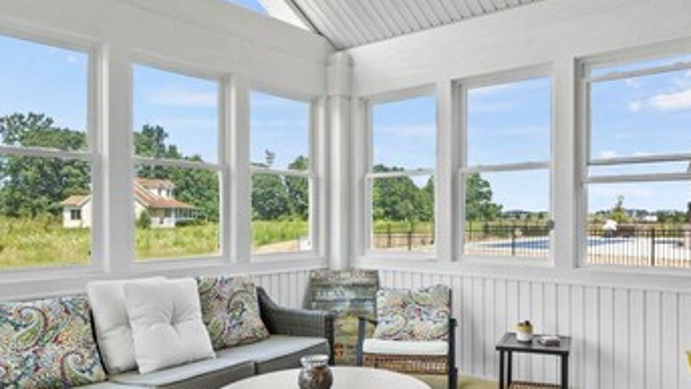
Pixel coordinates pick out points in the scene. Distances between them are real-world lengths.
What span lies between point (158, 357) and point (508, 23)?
3468 mm

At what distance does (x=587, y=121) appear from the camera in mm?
4048

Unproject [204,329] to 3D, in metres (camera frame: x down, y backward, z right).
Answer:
(0.87, -3.66, -0.89)

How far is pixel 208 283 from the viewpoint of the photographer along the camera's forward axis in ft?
13.2

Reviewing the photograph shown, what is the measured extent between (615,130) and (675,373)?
5.69 feet

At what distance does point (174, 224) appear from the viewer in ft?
14.4

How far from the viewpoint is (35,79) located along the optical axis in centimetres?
376

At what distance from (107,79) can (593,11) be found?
3.42 metres

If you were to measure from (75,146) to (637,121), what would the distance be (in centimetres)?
386

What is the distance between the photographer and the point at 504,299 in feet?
14.2

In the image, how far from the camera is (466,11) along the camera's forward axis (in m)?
4.56

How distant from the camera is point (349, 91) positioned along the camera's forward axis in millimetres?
5446

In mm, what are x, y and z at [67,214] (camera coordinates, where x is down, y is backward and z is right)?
(140, -3837, -1788)

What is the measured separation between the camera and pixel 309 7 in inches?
203

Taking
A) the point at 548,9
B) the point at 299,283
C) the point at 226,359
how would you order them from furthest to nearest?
the point at 299,283 > the point at 548,9 > the point at 226,359

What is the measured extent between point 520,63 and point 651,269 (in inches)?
72.1

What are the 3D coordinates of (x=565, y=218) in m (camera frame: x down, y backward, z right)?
(0.18, -4.03, 1.66)

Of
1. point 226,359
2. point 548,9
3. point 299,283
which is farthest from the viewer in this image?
point 299,283

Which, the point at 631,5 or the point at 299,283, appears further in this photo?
the point at 299,283

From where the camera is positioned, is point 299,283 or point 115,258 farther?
point 299,283

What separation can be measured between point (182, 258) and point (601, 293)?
10.3 ft

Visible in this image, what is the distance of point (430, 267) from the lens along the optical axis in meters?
4.85

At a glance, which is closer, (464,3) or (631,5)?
(631,5)
